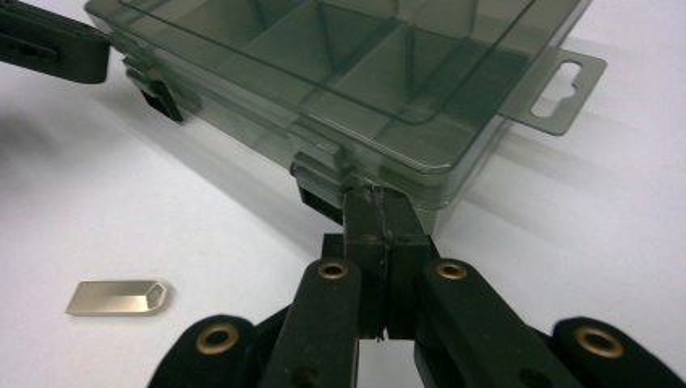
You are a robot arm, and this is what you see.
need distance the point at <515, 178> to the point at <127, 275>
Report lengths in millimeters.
161 mm.

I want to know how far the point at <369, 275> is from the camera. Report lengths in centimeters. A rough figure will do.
7 cm.

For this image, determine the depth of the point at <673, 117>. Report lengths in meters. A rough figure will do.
0.15 m.

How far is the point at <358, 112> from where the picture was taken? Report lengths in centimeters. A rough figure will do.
11 cm.

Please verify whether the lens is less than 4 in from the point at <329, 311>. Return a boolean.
True

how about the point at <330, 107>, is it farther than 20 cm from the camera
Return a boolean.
False

